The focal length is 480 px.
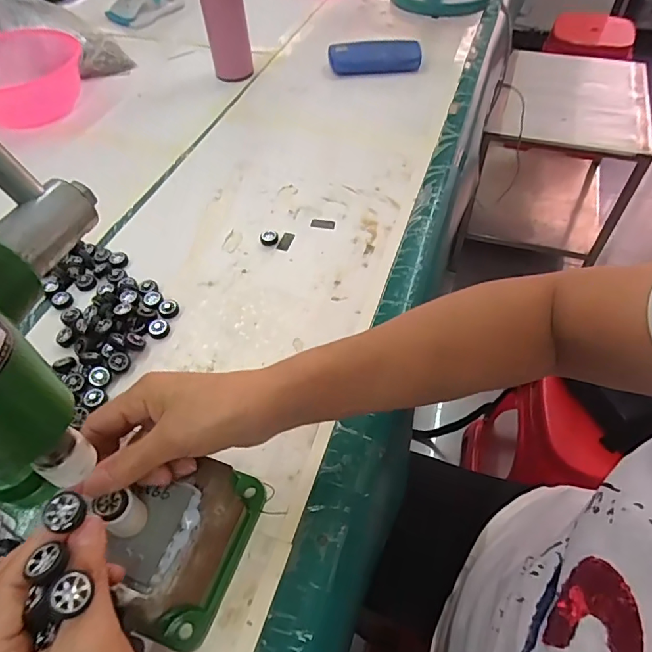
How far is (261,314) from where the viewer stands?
480 millimetres

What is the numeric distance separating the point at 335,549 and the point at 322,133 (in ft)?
1.77

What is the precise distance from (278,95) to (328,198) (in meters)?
0.25

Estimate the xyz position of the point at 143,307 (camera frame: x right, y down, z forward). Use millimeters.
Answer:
(-180, -18, 475)

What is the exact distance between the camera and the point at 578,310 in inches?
12.77

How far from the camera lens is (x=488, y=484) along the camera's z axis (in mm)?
573

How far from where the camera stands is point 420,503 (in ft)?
1.96

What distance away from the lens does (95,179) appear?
68.3 cm

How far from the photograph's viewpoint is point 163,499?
0.33m

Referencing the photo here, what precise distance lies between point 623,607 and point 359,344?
19.5 centimetres

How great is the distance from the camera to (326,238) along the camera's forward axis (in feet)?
1.79

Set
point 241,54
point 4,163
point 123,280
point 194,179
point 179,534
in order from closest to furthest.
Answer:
1. point 4,163
2. point 179,534
3. point 123,280
4. point 194,179
5. point 241,54

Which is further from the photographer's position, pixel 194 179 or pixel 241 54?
pixel 241 54

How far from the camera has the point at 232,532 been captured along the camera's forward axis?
33.1 centimetres

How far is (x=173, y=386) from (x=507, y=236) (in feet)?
4.51

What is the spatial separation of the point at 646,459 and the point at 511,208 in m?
1.37

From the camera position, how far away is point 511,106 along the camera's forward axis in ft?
3.92

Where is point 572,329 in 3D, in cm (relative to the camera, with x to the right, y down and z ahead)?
(16.7, 0.2, 32.7)

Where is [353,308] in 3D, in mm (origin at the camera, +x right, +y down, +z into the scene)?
(27, -17, 481)

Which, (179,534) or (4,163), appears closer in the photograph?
(4,163)

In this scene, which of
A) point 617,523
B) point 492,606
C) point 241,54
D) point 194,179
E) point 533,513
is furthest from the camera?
point 241,54

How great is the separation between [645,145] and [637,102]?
7.73 inches

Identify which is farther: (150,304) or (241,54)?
(241,54)
